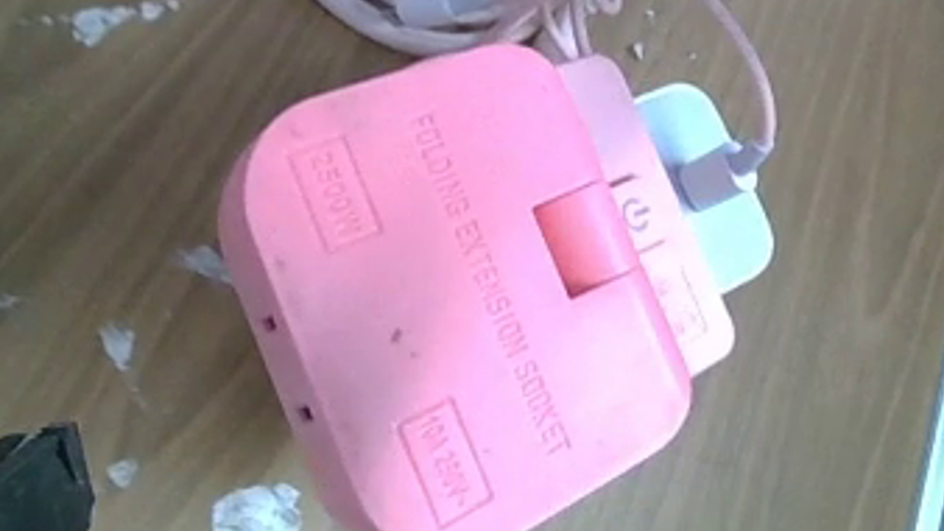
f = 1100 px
The off-center distance of the socket at x=470, y=328 from the gripper centerline is 0.013 meters to the left.
The approach-axis offset between the TCP and the socket at x=470, y=328 is 0.050 meters.
